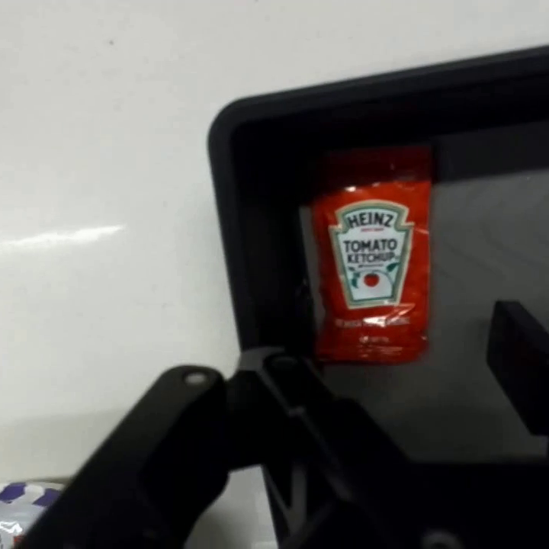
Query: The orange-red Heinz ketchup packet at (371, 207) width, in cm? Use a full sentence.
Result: Side to side, the width of the orange-red Heinz ketchup packet at (371, 207) is about 3.6 cm.
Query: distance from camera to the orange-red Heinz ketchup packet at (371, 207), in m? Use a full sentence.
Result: The orange-red Heinz ketchup packet at (371, 207) has a depth from the camera of 0.178 m.
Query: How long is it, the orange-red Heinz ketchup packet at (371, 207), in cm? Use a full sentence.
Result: The maximum extent of the orange-red Heinz ketchup packet at (371, 207) is roughly 7.1 cm.
